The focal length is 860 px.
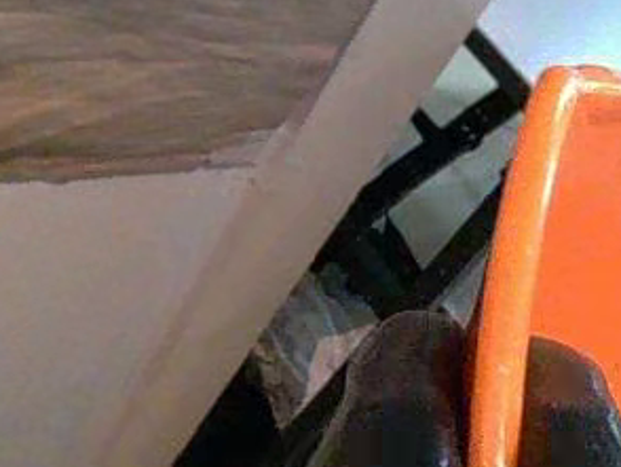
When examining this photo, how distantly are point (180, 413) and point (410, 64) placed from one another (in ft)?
1.42

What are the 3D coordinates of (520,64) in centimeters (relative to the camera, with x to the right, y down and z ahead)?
(13.6, -10.8, 55.7)

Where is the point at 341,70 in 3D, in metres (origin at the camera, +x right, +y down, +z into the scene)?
(0.019, -0.094, 0.516)

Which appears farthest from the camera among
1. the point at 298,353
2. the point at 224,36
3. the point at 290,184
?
the point at 298,353

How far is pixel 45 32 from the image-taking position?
363 millimetres

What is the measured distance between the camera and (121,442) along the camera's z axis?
0.81 metres

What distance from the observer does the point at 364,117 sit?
22.63 inches

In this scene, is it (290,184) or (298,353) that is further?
(298,353)

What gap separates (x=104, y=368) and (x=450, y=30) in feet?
1.17

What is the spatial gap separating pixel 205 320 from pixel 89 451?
18.9 centimetres

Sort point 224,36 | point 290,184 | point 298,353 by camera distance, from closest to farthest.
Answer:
point 224,36, point 290,184, point 298,353

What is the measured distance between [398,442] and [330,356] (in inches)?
35.06

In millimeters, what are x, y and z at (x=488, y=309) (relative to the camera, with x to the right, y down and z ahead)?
(17, 7, 79)

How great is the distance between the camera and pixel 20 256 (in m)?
0.49

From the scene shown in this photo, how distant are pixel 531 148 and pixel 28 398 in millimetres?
603

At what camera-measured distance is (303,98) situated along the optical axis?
20.34 inches

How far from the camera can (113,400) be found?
726 mm

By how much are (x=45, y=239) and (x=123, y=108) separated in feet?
0.35

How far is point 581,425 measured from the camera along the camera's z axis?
0.07 m

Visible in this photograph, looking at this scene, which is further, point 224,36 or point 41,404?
point 41,404

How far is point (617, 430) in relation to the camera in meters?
0.07

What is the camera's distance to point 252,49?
0.45m
